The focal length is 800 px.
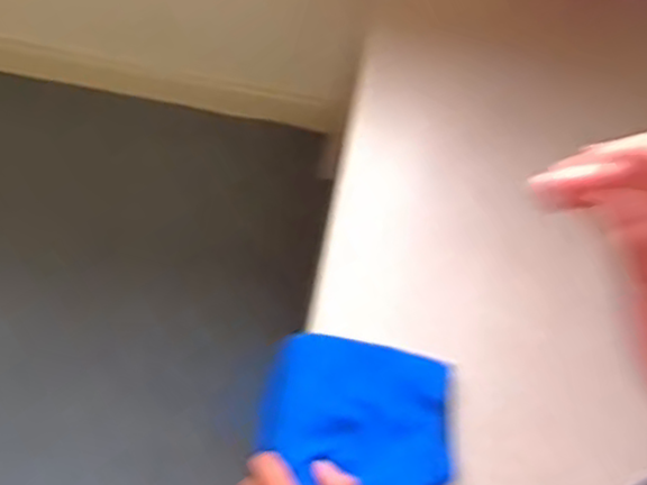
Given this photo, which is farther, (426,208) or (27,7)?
(27,7)

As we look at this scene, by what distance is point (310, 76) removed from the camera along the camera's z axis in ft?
3.955

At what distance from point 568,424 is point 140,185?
725 mm

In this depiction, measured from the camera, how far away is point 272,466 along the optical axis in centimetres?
63.9

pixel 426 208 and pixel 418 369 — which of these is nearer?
pixel 418 369

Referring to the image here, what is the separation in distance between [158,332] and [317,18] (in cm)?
51.6

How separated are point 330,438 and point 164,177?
2.153 feet

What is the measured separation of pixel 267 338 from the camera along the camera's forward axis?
120.0 centimetres

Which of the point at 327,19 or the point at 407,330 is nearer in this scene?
the point at 407,330

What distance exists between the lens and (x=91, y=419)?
3.605 feet

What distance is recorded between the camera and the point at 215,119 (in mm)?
1213

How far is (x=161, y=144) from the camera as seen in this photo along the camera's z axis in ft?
3.948

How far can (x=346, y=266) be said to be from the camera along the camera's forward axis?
73.1 cm

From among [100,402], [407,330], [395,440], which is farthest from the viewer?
[100,402]

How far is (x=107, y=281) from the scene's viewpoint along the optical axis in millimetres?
1163

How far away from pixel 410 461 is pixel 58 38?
3.011ft

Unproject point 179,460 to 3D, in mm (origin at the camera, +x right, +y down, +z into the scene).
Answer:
(-206, 309, 1133)

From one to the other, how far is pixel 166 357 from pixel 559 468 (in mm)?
639

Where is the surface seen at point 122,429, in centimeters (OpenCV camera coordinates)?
(-28.4, 26.4, 111.7)

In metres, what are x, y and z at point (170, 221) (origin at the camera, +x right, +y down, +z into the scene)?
(-0.235, -0.032, 1.201)

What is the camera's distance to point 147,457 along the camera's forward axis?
111.8cm

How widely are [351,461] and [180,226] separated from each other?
2.107 feet

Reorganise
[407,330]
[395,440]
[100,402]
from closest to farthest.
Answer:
[395,440] < [407,330] < [100,402]
